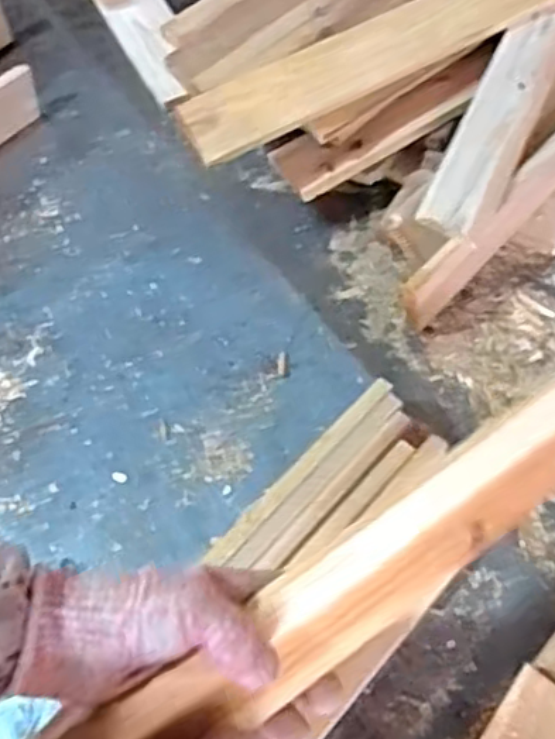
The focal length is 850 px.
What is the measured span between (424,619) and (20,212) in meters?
0.55

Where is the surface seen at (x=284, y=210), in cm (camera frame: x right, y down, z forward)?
(0.8, -15.7, 82.6)

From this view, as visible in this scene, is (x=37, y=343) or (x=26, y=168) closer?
(x=37, y=343)

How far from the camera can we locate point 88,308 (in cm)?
79.6

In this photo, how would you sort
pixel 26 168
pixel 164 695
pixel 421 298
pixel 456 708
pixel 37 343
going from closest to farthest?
pixel 164 695, pixel 456 708, pixel 421 298, pixel 37 343, pixel 26 168

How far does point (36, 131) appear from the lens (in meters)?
0.91

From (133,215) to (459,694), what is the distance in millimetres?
519

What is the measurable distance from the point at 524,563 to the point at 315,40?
1.576 feet

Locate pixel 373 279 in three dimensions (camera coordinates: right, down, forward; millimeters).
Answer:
(90, -84, 783)

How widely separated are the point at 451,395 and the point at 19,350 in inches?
15.19

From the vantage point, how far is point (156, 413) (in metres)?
0.74

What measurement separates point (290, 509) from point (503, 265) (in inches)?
12.74

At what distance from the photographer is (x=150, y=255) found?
2.671ft

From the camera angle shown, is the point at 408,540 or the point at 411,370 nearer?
the point at 408,540

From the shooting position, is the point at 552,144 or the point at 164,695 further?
the point at 552,144

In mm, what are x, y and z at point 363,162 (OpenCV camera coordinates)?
(80, -192, 768)

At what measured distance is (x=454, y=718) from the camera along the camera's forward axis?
602 millimetres

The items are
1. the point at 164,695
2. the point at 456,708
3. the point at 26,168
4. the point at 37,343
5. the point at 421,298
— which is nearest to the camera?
the point at 164,695

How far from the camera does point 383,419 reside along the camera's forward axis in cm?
65.2

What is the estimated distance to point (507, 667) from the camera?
0.61 m

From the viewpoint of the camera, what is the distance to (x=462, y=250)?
0.70 meters

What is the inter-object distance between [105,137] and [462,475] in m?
0.58

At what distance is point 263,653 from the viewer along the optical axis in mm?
455
